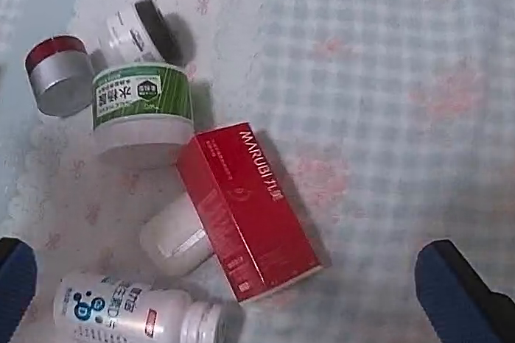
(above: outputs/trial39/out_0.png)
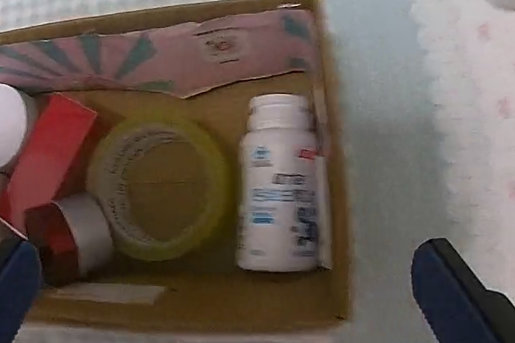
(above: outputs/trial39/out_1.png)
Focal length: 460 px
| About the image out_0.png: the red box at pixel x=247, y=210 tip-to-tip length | 4.3 inches |
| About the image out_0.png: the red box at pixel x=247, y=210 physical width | 2.2 inches |
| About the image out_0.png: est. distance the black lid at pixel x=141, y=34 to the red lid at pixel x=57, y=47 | 2.9 inches |
